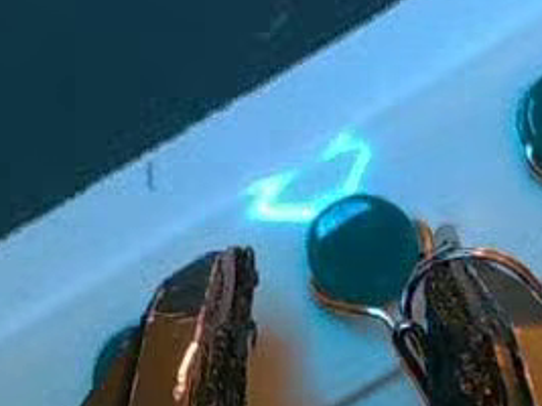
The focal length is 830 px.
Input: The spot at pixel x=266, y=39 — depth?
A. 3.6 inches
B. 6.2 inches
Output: B
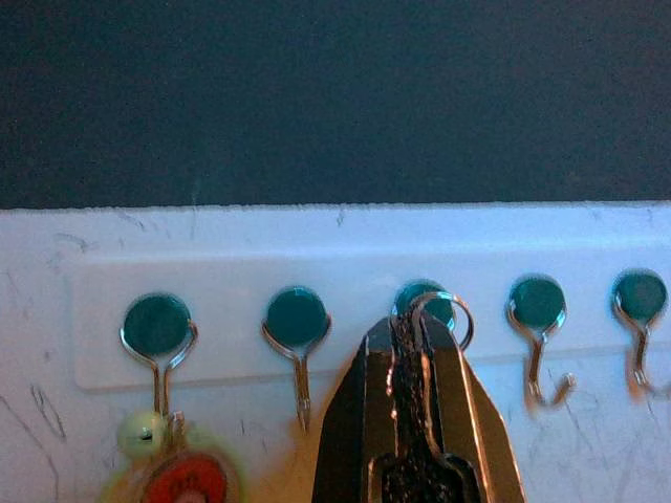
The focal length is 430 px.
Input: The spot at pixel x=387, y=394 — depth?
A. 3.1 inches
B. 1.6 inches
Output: A
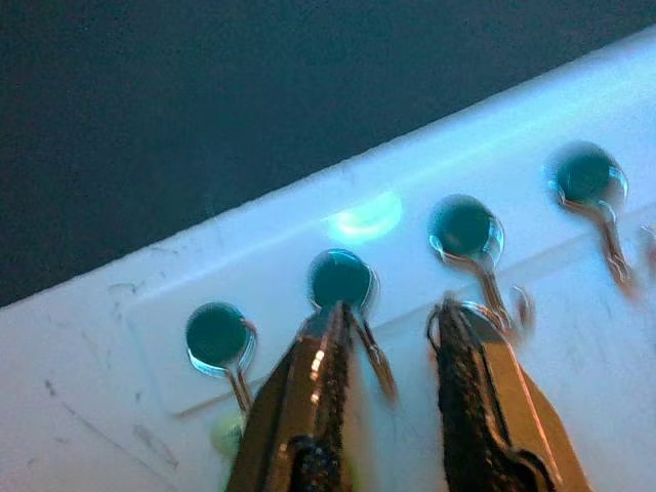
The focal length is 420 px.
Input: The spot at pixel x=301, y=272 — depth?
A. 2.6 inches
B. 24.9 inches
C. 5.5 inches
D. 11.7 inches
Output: C
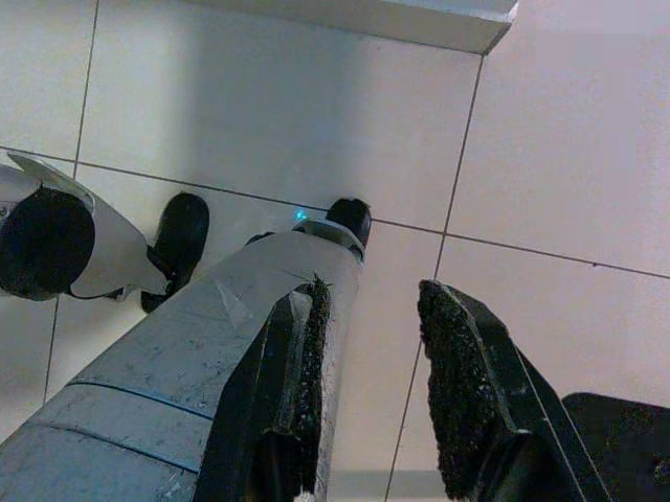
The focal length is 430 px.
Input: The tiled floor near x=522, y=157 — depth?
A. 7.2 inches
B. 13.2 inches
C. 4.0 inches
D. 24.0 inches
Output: D
